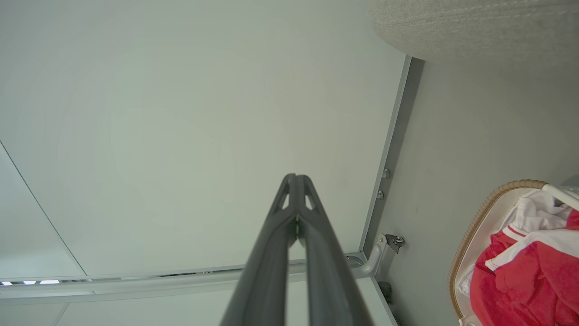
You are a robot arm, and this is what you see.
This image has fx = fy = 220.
**What is the direct line distance between the point at 407,254 and the point at 261,214? (in millimeters) Return JSON.**
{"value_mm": 542}

**distance camera the point at 171,171
(in millimeters) Return JSON.**
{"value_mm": 736}

**I'd like the distance from the camera to the point at 407,254. (in millimeters) Return JSON.**
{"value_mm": 772}

**I'm trying to tell which is farther from the camera, the point at 82,264 or the point at 167,64. Return JSON.**
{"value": "point at 82,264"}

**Looking at this photo, is the point at 138,136 or the point at 512,96 farther from where the picture was taken? Return JSON.**
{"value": "point at 138,136"}

